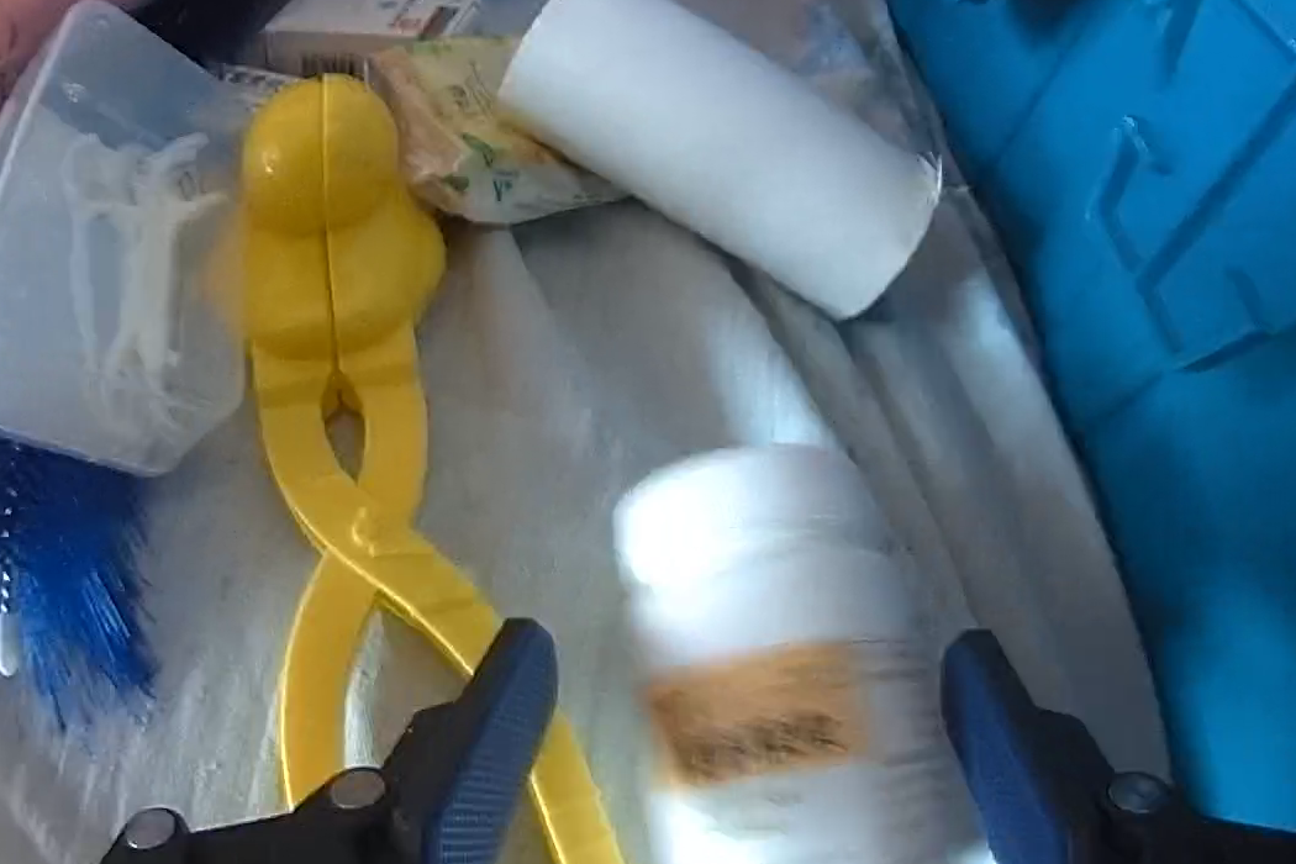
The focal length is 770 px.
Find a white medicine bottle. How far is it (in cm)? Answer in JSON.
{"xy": [800, 794], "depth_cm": 9.6}
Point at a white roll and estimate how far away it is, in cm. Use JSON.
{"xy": [642, 91], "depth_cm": 14.9}
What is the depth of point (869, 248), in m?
0.17
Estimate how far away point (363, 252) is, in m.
0.14
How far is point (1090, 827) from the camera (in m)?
0.07
